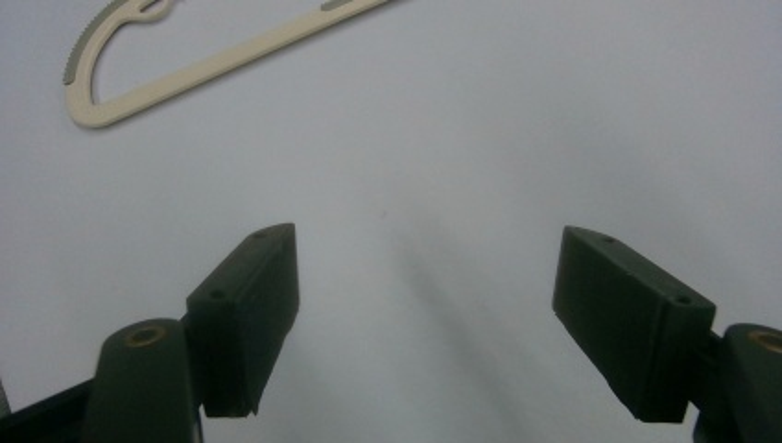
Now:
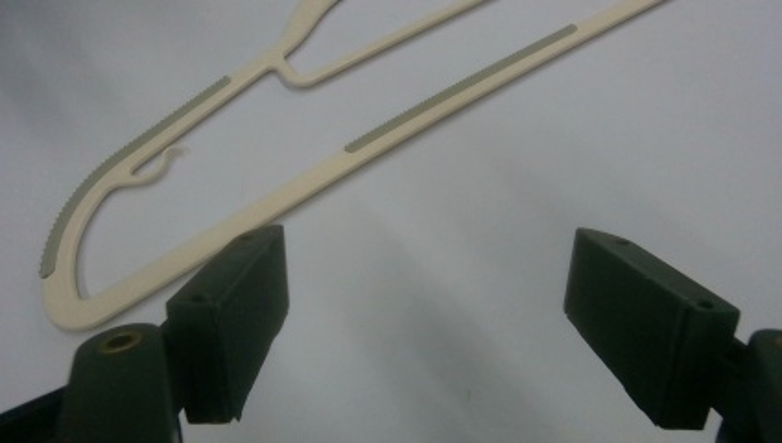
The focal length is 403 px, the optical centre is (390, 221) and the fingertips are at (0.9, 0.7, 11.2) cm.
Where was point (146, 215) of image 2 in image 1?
[150, 46]
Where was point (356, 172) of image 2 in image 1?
[328, 30]
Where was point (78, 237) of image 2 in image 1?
[94, 56]
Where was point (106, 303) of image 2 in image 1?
[113, 109]
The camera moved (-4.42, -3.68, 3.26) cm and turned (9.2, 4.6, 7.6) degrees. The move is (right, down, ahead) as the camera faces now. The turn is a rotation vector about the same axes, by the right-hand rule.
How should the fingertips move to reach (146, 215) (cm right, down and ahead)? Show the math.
In image 1: (150, 46)
Lens distortion: small
Without the rotation = (150, 46) rotated by (-9.2, -4.6, -7.6) degrees = (100, 146)
Disparity in y = 146 - 215 = -69 px
Pixels from centre = 146 - 221 = -75 px
Depth = (focal length · move down - pixels from centre · move ahead) / disparity = (403 · (-3.68) - (-75) · 3.26) / (-69) = (-1483.04 - (-244.5)) / (-69) = -1238.54 / (-69) = 17.9 cm
Right of the camera = (x - centre x) · depth / focal length = (146 - 390) · 17.9 / 403 = -10.8 cm
Down from the camera = (y - centre y) · depth / focal length = (215 - 221) · 17.9 / 403 = -0.3 cm
From the fingertips = (right, down, depth) - fingertips = (-10.8, -0.3, 17.9) - (0.9, 0.7, 11.2) = (-11.7, -1.0, 6.7) cm
If I closed now, would that point be between the fingertips? no
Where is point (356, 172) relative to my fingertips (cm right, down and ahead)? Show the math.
In image 1: (328, 30)
Lens distortion: small
Without the rotation = (328, 30) rotated by (-9.2, -4.6, -7.6) degrees = (279, 113)
Disparity in x = 279 - 356 = -77 px
Pixels from centre = 279 - 390 = -111 px
Depth = (focal length · move right - pixels from centre · move ahead) / disparity = (403 · (-4.42) - (-111) · 3.26) / (-77) = (-1781.26 - (-361.86)) / (-77) = -1419.4 / (-77) = 18.4 cm
Right of the camera = (x - centre x) · depth / focal length = (356 - 390) · 18.4 / 403 = -1.6 cm
Down from the camera = (y - centre y) · depth / focal length = (172 - 221) · 18.4 / 403 = -2.2 cm
From the fingertips = (right, down, depth) - fingertips = (-1.6, -2.2, 18.4) - (0.9, 0.7, 11.2) = (-2.5, -2.9, 7.2) cm
If I closed now, would that point be between the fingertips? no
